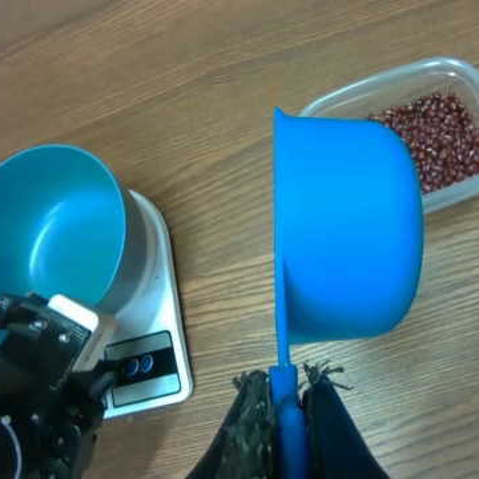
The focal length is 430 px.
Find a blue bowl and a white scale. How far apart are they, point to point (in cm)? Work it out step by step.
Blue bowl: at (45, 238), depth ≈ 41.4 cm
White scale: at (152, 386), depth ≈ 37.9 cm
Difference in the image plane ≈ 17.4 cm
Depth difference = 41.4 - 37.9 = 3.5 cm
Total distance = sqrt(difference in the image plane^2 + depth difference^2) = sqrt(17.4^2 + 3.5^2) = 17.7 cm
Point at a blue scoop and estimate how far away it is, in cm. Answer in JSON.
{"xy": [347, 186], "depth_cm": 10.6}
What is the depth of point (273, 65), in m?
0.46
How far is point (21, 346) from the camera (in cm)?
27.7
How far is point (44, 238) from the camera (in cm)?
41.4
